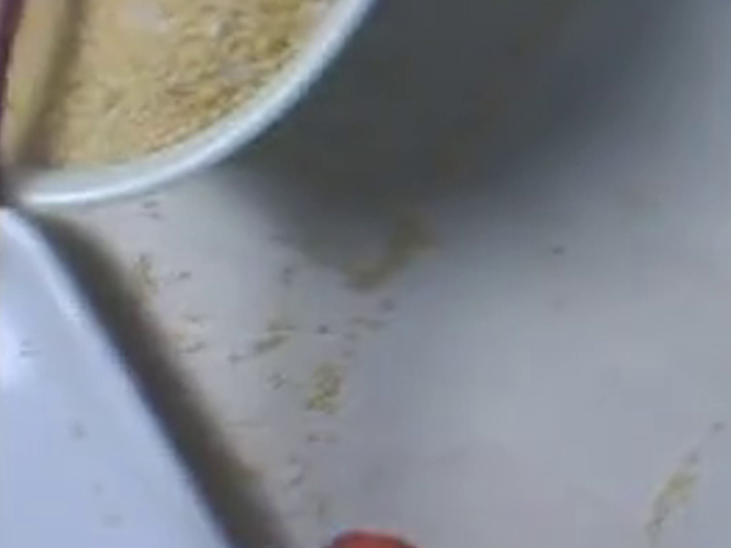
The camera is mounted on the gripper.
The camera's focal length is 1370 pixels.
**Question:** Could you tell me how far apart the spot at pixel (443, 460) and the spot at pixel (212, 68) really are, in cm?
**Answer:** approximately 8.5cm

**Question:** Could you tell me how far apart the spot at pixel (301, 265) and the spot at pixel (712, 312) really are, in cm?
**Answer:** approximately 7.4cm

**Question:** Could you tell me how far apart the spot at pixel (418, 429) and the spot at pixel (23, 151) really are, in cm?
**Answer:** approximately 8.6cm

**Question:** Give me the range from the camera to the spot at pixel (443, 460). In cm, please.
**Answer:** approximately 24.6cm

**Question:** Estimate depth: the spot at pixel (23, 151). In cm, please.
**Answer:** approximately 22.0cm

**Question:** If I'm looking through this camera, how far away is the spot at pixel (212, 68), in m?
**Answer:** approximately 0.204m

